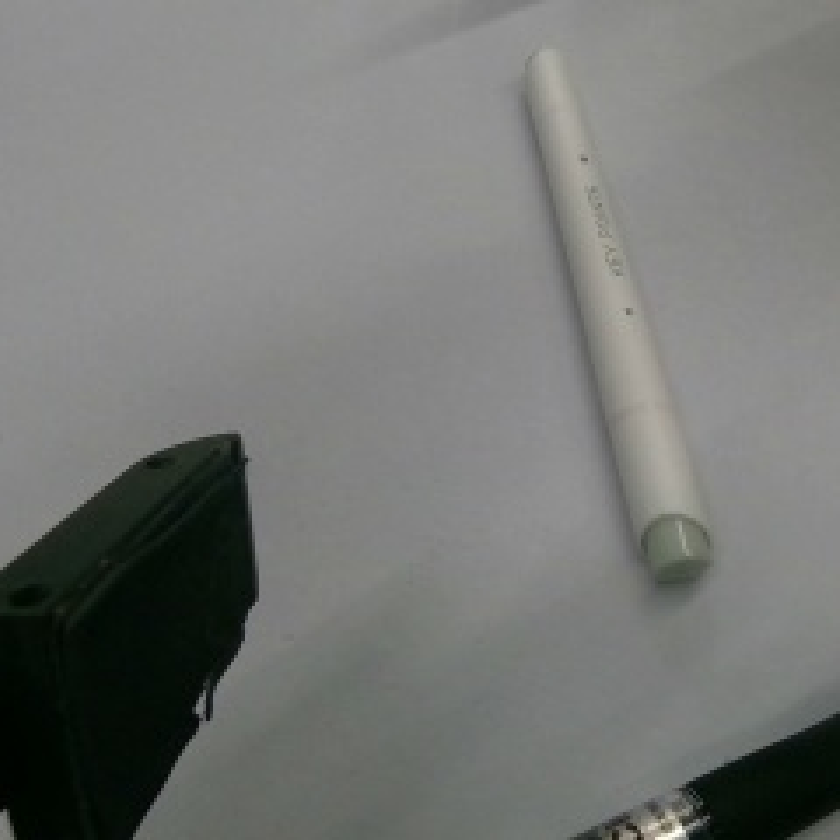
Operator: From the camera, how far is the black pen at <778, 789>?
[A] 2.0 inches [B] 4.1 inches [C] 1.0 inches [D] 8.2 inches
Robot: B
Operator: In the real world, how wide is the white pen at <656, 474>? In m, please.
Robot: 0.012 meters
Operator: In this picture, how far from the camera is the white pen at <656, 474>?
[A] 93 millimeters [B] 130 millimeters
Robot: B
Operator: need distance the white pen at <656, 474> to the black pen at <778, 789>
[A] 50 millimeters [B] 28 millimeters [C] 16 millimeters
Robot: A
